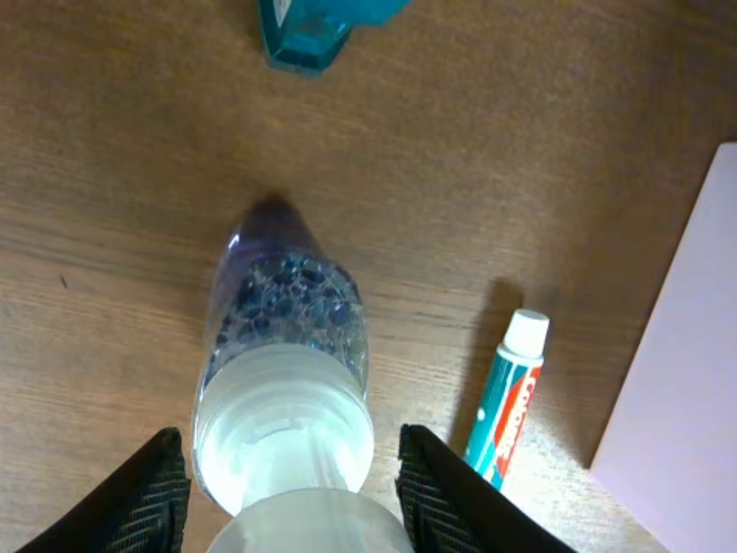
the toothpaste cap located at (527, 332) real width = 0.7 in
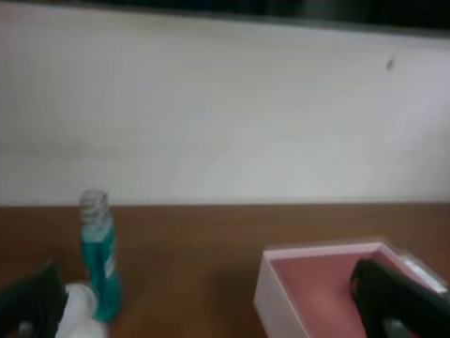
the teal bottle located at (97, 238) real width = 1.4 in
